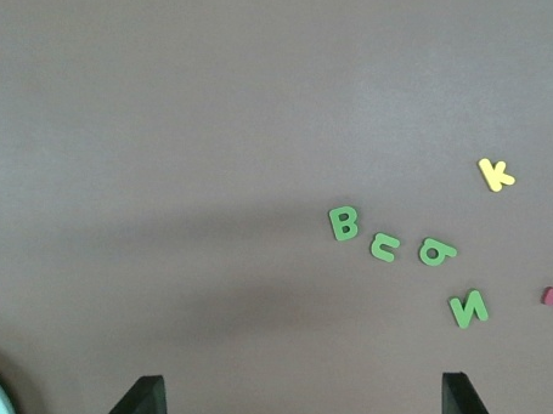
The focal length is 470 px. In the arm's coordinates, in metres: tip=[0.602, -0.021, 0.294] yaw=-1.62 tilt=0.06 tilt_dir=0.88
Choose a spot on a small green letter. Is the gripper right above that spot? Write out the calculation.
Small green letter: pixel (345, 215)
Spot straight below the gripper: (336, 248)
Gap right in the image: about 0.009 m
Gap up in the image: about 0.032 m
Image right, in the arm's axes = (cos(yaw), sin(yaw)) = (cos(-1.62), sin(-1.62)) = (-0.049, -0.999)
Image up, in the arm's axes = (-sin(yaw), cos(yaw)) = (0.999, -0.049)
Move = gap right * image right + gap up * image up = 0.009 * (-0.049, -0.999) + 0.032 * (0.999, -0.049) = (0.032, -0.011) m
Target = tip + move = (0.602, -0.021) + (0.032, -0.011) = (0.634, -0.032) m
Length of the move = sqrt(0.032^2 + (-0.011)^2) = 0.034 m
Lined up (within 0.02 m)? 0.034 >= 0.02, so no
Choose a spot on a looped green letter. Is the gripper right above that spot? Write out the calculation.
Looped green letter: pixel (443, 250)
Spot straight below the gripper: (336, 248)
Gap right in the image: about 0.101 m
Gap up in the image: about -0.002 m
Image right, in the arm's axes = (cos(yaw), sin(yaw)) = (cos(-1.62), sin(-1.62)) = (-0.049, -0.999)
Image up, in the arm's axes = (-sin(yaw), cos(yaw)) = (0.999, -0.049)
Move = gap right * image right + gap up * image up = 0.101 * (-0.049, -0.999) + (-0.002) * (0.999, -0.049) = (-0.007, -0.101) m
Target = tip + move = (0.602, -0.021) + (-0.007, -0.101) = (0.595, -0.122) m
Length of the move = sqrt((-0.007)^2 + (-0.101)^2) = 0.101 m
Lined up (within 0.02 m)? 0.101 >= 0.02, so no
